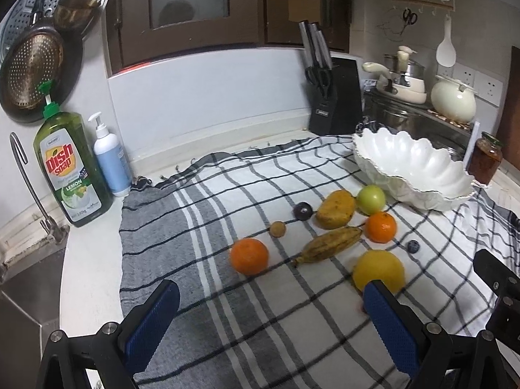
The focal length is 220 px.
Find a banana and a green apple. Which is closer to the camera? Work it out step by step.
Banana: pixel (329, 243), depth ≈ 27.0 cm
Green apple: pixel (371, 201), depth ≈ 31.8 cm
Compare the depths: 27.0 < 31.8
Answer: banana
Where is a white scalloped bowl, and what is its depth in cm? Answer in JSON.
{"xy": [420, 175], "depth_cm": 43.4}
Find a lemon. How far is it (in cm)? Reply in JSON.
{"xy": [381, 265], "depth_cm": 21.3}
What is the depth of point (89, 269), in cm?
26.2
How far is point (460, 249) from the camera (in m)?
0.273
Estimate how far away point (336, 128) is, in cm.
56.2
